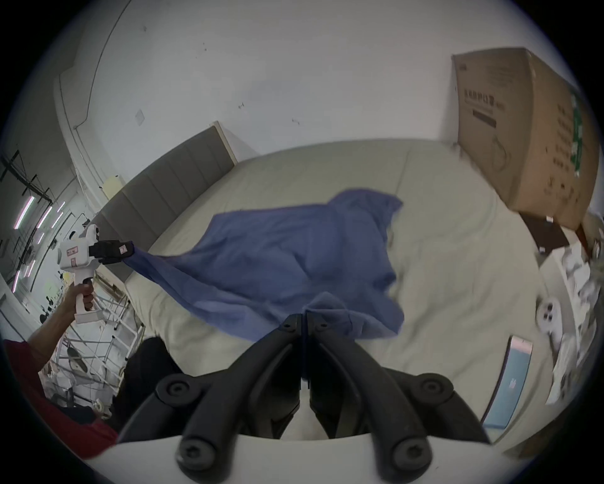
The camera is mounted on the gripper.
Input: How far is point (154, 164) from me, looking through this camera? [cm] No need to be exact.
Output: About 70 cm from the camera.
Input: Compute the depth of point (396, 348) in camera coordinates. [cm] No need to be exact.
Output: About 20 cm.
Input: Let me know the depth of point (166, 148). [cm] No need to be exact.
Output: Close to 136 cm.
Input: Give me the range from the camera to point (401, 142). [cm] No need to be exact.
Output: It's 68 cm away.
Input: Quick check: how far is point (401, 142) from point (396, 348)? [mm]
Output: I'd say 862 mm.
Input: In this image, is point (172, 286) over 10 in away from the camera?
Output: yes
